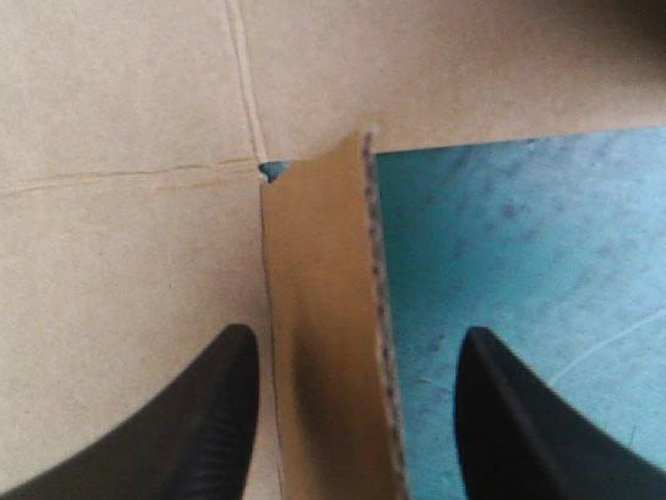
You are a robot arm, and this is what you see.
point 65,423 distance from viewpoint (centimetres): 17
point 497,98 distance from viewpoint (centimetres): 14
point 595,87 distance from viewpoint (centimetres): 13
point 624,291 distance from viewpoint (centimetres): 14
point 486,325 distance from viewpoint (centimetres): 15
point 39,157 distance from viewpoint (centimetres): 15
